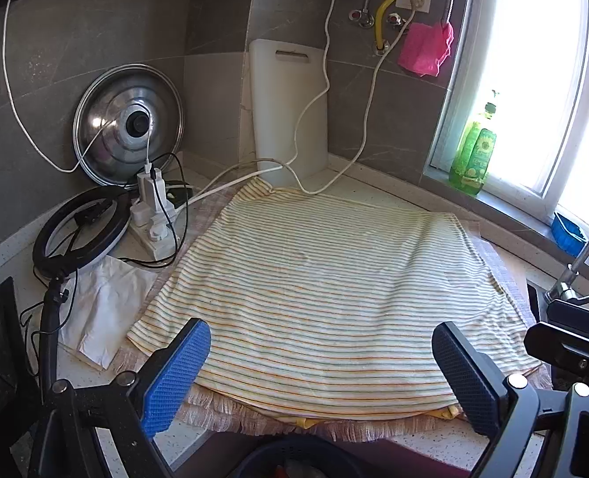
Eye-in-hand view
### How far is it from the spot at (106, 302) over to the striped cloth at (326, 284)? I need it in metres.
0.343 m

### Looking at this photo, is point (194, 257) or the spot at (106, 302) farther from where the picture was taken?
Point (194, 257)

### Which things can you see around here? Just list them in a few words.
Striped cloth, metal lid, white board, green bottle, cables, black ring, window

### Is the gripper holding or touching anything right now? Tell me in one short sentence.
No, there is nothing between the gripper's fingers.

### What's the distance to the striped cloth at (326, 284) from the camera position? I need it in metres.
0.405 m

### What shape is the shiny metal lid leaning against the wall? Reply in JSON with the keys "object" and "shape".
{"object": "metal lid", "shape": "round"}

